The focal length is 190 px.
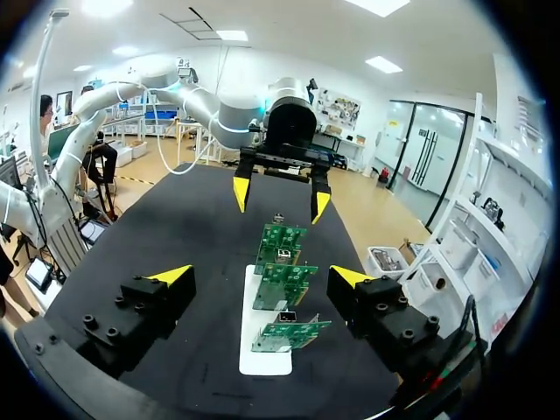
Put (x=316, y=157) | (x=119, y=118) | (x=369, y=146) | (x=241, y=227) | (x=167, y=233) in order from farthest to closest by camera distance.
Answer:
1. (x=369, y=146)
2. (x=119, y=118)
3. (x=241, y=227)
4. (x=167, y=233)
5. (x=316, y=157)

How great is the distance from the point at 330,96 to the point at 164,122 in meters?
3.922

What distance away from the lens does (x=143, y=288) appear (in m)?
0.061

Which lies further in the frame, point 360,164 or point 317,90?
point 360,164

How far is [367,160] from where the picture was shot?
166.33 inches

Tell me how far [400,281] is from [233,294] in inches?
59.58

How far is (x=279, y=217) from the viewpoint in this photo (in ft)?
0.884

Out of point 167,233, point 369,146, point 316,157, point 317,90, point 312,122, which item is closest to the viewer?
point 312,122

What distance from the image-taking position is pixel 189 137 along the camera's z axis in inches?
145.95

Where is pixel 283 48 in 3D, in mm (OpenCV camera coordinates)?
(343, -3370, 2949)

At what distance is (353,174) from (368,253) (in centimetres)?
298.4

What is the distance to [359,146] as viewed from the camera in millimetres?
4026

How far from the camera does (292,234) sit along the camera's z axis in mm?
283

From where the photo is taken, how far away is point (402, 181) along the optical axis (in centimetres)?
327.8

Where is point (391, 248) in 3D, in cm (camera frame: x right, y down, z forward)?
(112.3, 41.0, 137.8)

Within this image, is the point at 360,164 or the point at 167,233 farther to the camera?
the point at 360,164

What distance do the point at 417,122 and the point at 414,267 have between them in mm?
3432

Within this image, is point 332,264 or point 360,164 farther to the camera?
point 360,164

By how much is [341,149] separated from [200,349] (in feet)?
15.318

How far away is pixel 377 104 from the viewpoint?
3.505m

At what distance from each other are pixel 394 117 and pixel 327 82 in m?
1.840

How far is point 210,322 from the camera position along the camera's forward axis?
0.247 metres

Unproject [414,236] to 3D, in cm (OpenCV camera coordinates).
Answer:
(212.5, 47.7, 204.2)
